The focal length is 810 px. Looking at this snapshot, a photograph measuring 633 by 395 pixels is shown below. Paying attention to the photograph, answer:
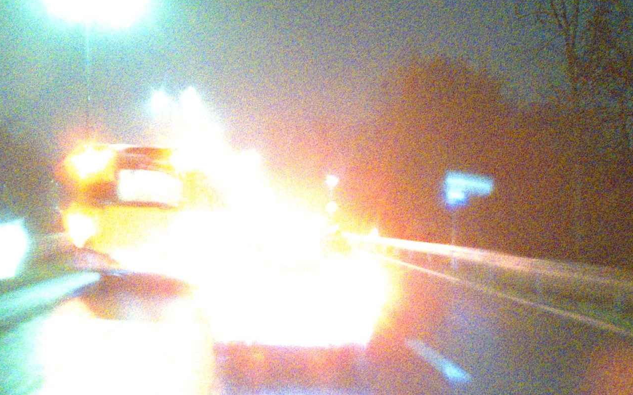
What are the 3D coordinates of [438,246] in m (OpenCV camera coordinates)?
(4.22, 1.63, 28.21)

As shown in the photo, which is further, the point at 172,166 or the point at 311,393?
the point at 172,166

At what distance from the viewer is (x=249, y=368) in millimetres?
8364

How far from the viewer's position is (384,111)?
140 ft

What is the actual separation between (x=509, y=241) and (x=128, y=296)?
50.2 feet

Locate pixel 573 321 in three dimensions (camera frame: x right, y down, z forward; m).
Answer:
(4.30, 1.98, 13.68)

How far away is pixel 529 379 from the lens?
849cm

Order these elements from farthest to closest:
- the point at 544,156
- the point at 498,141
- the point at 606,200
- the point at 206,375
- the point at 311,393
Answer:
1. the point at 544,156
2. the point at 498,141
3. the point at 606,200
4. the point at 206,375
5. the point at 311,393

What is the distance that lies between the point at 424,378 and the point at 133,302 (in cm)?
1080

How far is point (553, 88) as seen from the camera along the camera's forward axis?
33.3 metres

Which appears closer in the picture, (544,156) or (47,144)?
(47,144)

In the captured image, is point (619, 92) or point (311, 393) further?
point (619, 92)

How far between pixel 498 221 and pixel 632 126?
50.1 ft

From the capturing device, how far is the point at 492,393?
7580 millimetres

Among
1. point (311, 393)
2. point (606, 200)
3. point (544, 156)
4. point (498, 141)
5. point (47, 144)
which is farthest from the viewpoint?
point (544, 156)

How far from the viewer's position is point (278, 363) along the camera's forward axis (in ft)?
27.4

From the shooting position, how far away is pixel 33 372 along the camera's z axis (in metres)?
8.14

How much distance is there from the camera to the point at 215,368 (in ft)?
28.2

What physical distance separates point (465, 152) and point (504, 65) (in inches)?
120

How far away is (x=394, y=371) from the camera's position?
8495 millimetres

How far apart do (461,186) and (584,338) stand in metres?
16.7

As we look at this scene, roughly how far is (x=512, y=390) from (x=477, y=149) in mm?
20885

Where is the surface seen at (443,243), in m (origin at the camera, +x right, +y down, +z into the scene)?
(4.39, 1.54, 28.22)
